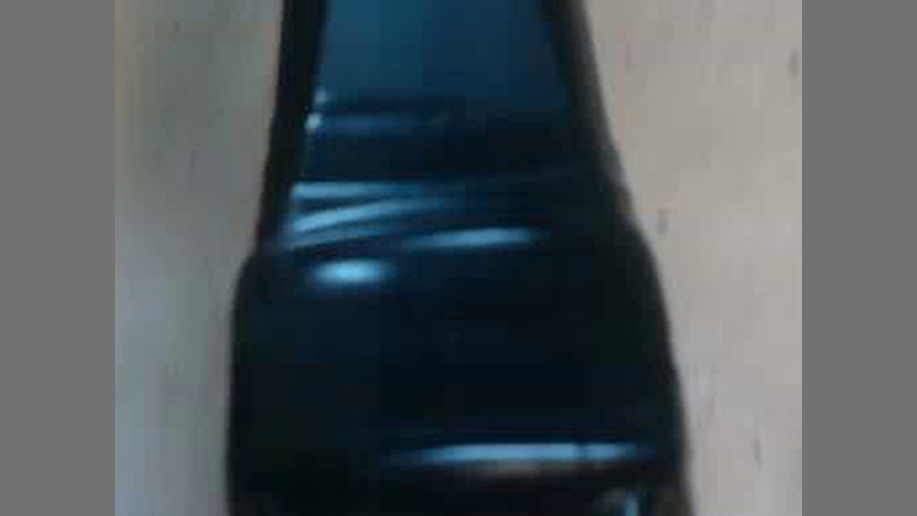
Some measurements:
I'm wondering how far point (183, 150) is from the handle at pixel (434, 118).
18.7 cm
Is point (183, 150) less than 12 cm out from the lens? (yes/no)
no
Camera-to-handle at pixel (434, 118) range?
10.6 cm
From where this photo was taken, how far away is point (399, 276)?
9.9 cm
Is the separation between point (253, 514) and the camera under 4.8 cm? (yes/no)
no
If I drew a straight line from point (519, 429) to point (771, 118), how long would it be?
20.9 cm
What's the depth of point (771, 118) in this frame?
29.4 cm
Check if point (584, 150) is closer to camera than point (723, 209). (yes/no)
yes
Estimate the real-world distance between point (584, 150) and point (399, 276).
1.6 cm
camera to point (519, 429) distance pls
9.4 cm
